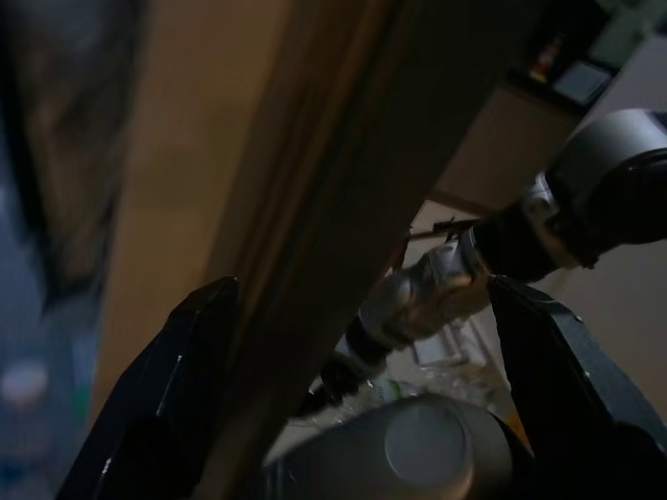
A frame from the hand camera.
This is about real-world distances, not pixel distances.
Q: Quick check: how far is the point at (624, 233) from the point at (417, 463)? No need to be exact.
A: 0.20 meters
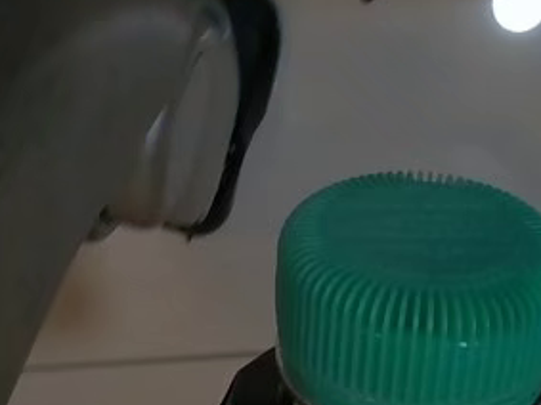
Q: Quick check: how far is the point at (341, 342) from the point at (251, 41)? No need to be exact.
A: 0.57 meters
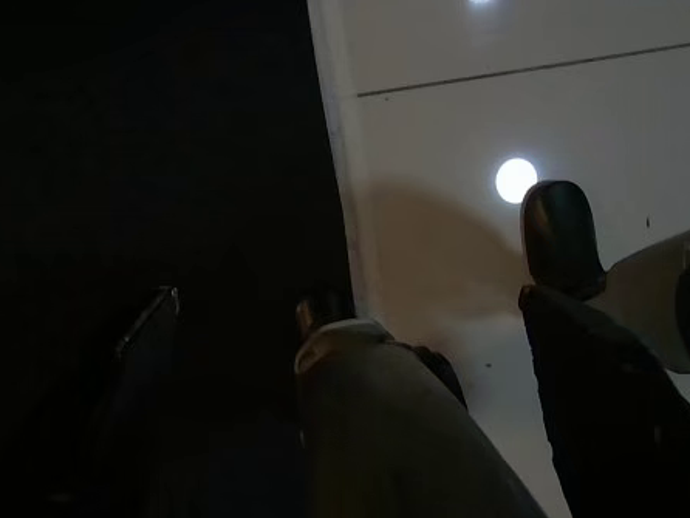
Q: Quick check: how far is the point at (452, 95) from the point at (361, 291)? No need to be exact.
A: 0.23 meters
